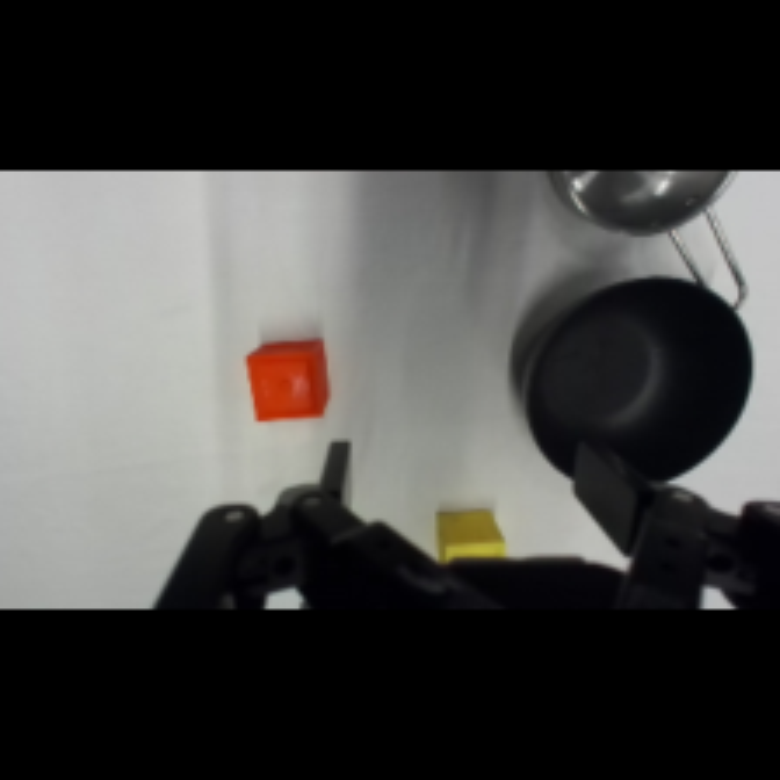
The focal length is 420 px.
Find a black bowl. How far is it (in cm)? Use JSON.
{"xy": [632, 377], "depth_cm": 38.4}
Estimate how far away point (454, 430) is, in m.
0.40
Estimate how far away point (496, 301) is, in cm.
36.9
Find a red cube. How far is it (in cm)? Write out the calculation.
Pixel: (287, 381)
Opposite edges: (248, 379), (325, 379)
Apparent size = 325 - 248 = 77 px
Actual size ≈ 6.0 cm
Distance from the camera = focal length * actual size / apparent size = 420 * 6.0 / 77 = 32.7 cm
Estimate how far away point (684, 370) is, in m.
0.36
